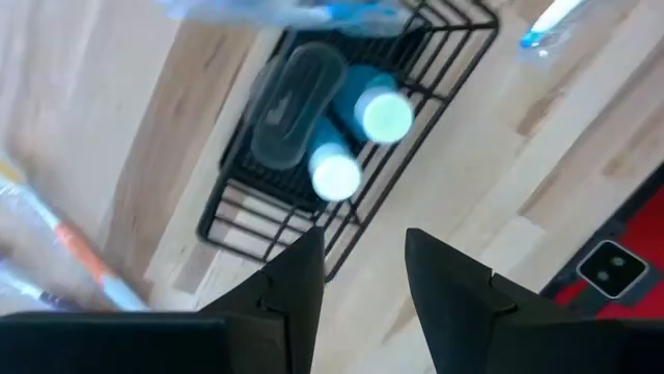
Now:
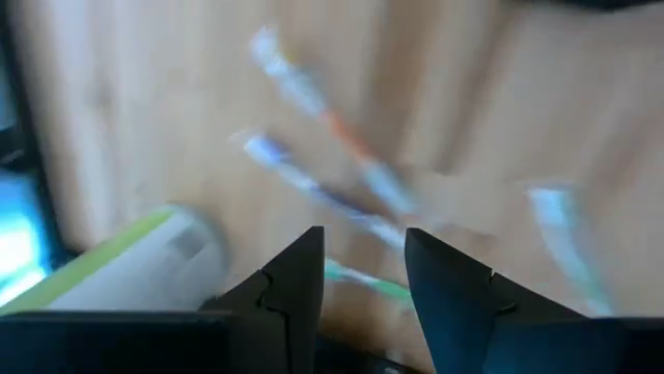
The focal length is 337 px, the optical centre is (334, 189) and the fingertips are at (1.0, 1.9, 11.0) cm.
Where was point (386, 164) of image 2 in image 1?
[123, 280]
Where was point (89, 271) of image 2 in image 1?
out of view
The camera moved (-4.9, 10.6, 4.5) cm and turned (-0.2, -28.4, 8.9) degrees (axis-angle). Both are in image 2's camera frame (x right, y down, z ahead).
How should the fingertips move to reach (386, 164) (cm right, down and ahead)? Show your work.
Same point in image 1: (123, 280)
Lens distortion: small
Without the rotation = (123, 280) rotated by (0.2, 28.4, -8.9) degrees = (325, 281)
Disparity in y = 281 − 164 = 117 px
Pixels from centre = 281 − 189 = 92 px
Depth = (focal length × move down − pixels from centre × move ahead) / disparity = (337 × 10.6 − 92 × 4.5) / 117 = (3572.2 − 414) / 117 = 3158.2 / 117 = 27.0 cm
Right of the camera = (x − centre x) × depth / focal length = (386 − 334) × 27.0 / 337 = 4.2 cm
Down from the camera = (y − centre y) × depth / focal length = (164 − 189) × 27.0 / 337 = -2.0 cm
Offset = (right, down, depth) − fingertips = (4.2, -2.0, 27.0) − (1.0, 1.9, 11.0) = (3.2, -3.9, 16.0) cm
If I closed now, would that point be between the fingertips? no
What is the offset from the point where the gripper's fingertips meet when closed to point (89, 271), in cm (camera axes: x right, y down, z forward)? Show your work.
Same point in image 1: out of view, so can't triangulate
Depth ≈ 25.6 cm
Right of the camera ≈ -18.8 cm
Down from the camera ≈ 6.3 cm
Offset = (right, down, depth) − fingertips = (-18.8, 6.3, 25.6) − (1.0, 1.9, 11.0) = (-19.8, 4.4, 14.6) cm
If I closed now, would that point be between the fingertips? no
